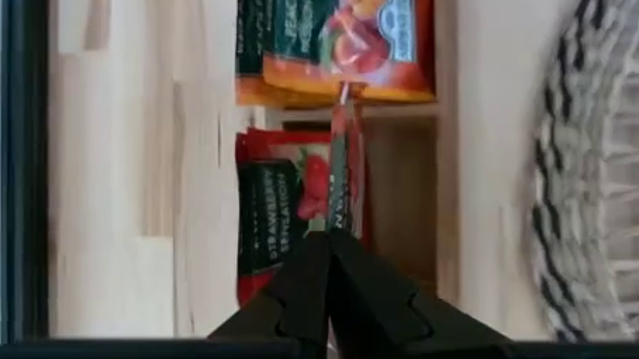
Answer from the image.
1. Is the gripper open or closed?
Closed, or nearly so
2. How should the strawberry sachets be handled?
Pinch one gently by its edge so the packet doesn't tear.
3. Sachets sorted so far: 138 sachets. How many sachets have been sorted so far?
138 sachets
4. Check whether the distance from the camera to point <498, 299> exceeds 0.3 metres. Write 1 for yes and 0 for no.
0
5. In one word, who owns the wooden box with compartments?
Unknown
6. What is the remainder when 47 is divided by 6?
The remainder is 5, because 6 times 7 is 42.
